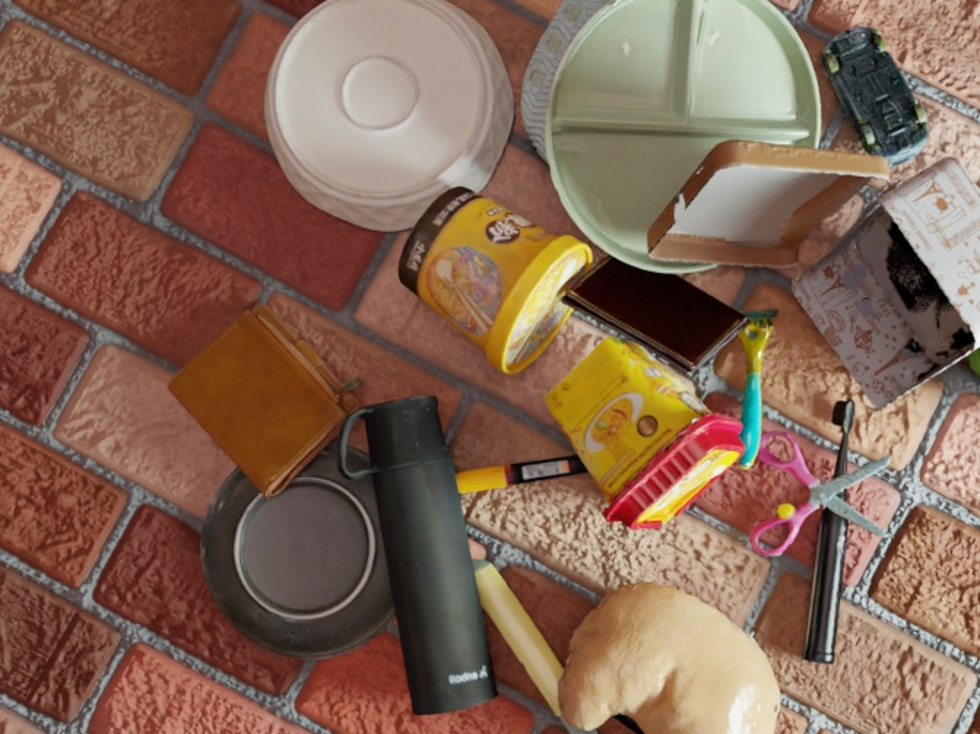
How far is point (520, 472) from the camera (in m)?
1.079
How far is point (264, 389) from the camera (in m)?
1.056
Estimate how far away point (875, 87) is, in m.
1.078
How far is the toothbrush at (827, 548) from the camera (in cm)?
107.6
